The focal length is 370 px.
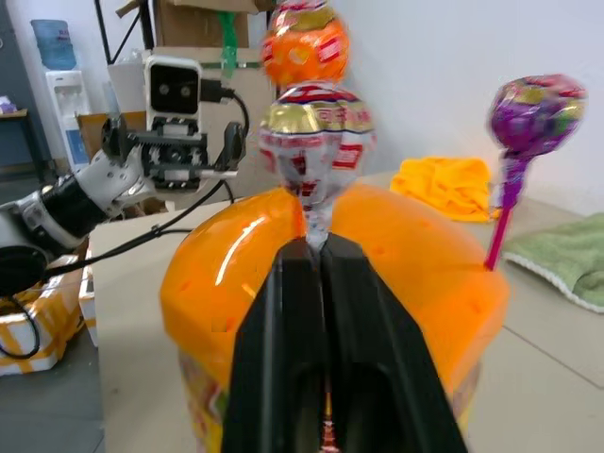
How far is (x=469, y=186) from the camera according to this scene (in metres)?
0.655

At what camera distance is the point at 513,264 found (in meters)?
0.491

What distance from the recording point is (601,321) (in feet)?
1.270

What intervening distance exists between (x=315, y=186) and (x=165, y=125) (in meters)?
0.249

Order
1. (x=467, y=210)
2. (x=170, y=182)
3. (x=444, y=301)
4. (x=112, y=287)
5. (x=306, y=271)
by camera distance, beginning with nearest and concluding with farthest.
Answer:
(x=306, y=271), (x=444, y=301), (x=170, y=182), (x=112, y=287), (x=467, y=210)

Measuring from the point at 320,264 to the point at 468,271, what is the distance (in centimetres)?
8.3

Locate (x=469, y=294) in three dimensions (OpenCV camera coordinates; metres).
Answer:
(0.061, 0.024, 0.130)

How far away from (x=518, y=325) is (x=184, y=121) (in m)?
0.384

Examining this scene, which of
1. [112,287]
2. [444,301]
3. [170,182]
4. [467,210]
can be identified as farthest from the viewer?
[467,210]

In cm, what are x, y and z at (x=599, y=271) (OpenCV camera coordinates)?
(38.5, 5.8, 46.6)

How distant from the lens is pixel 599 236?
0.511 meters

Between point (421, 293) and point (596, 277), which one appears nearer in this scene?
point (421, 293)

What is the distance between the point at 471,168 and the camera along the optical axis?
0.673 metres

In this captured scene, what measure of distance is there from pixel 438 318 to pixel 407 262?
0.024m

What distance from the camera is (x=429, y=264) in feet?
0.452

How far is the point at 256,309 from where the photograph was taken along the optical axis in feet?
0.226

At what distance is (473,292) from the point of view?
0.431 ft

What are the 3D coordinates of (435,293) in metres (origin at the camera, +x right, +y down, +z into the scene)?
(0.048, 0.023, 0.128)

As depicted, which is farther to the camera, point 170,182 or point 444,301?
point 170,182

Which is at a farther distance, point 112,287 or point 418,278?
point 112,287

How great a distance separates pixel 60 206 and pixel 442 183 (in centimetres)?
58.8

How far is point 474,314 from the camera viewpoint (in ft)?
0.410

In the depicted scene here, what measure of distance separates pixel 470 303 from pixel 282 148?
0.088m
